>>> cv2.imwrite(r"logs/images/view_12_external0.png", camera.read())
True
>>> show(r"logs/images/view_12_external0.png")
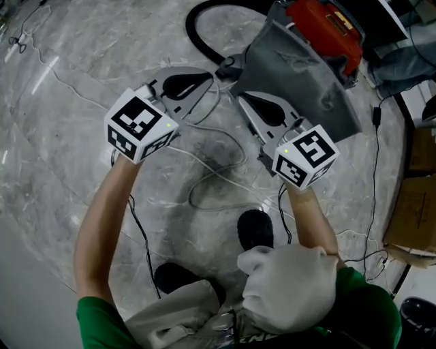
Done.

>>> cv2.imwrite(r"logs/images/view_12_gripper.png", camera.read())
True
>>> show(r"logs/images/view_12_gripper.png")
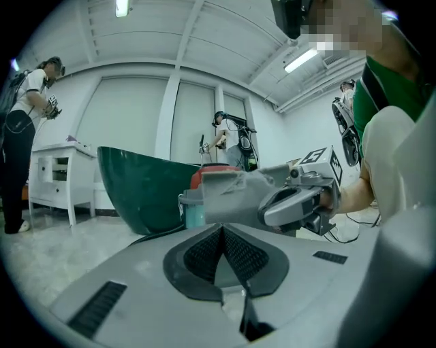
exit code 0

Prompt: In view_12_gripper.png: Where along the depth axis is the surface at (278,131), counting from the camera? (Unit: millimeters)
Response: 2558 millimeters

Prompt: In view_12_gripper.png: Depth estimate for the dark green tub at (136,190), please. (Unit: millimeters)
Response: 556 millimeters

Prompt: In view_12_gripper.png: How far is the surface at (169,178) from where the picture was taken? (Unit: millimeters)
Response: 695 millimeters

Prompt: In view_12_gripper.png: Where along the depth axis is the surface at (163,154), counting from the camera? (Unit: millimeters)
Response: 1283 millimeters

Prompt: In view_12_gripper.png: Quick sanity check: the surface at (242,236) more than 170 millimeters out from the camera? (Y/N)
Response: N

